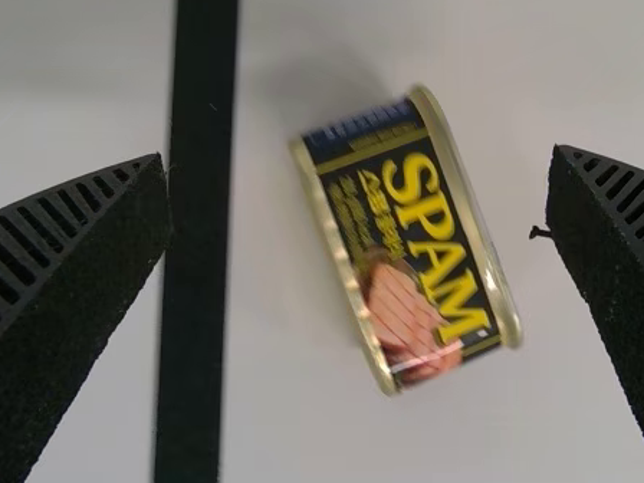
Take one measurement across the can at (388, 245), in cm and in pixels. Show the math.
Actual span ≈ 4.9 cm
Edge pixels: (335, 266), (479, 211)
Apparent span = √((479 - 335)² + (266 - 211)²) = 154 px
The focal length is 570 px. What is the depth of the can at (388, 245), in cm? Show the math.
Depth = focal length × actual span / apparent span = 570 × 4.9 / 154 = 18.1 cm
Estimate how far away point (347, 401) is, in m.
0.224
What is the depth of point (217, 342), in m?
0.213
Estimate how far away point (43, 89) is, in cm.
20.5
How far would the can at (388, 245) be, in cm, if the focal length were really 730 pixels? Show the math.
Depth = focal length × actual span / apparent span = 730 × 4.9 / 154 = 23.2 cm
